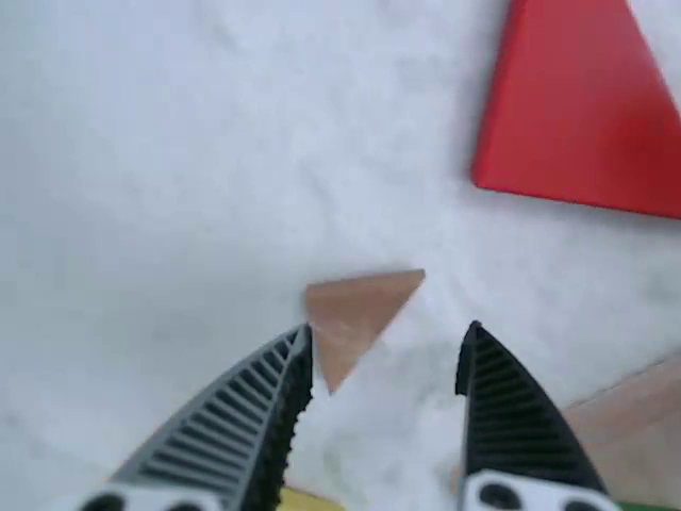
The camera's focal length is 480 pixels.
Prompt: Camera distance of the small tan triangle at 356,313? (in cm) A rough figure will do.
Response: Depth: 15 centimetres.

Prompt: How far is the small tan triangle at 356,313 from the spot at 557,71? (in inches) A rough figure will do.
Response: Around 3 inches.

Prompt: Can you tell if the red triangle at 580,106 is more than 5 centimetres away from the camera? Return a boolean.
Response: true

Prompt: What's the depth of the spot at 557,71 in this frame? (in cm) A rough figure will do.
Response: Depth: 11 centimetres.

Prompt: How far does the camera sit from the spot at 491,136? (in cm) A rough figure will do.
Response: About 12 centimetres.

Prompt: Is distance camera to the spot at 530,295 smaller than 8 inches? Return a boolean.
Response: true

